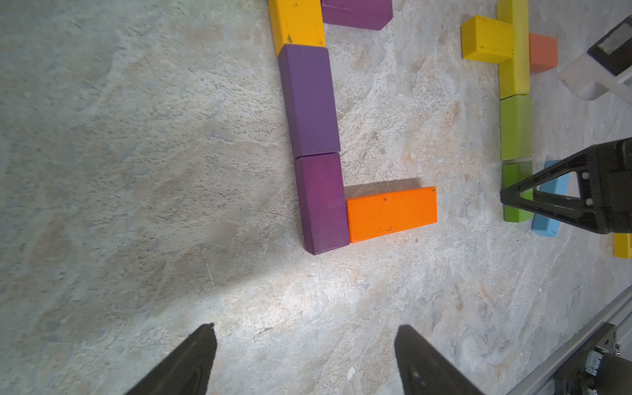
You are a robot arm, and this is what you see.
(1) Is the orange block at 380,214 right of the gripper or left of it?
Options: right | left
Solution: right
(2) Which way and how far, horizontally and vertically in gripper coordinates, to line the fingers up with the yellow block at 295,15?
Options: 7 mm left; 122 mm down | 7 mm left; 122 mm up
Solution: 7 mm left; 122 mm up
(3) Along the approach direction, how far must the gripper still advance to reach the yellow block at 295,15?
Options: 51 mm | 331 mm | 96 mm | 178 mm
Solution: 96 mm
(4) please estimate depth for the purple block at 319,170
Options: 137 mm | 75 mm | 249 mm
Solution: 137 mm
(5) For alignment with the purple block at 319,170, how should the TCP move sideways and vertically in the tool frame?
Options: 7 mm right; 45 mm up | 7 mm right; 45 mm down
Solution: 7 mm right; 45 mm up
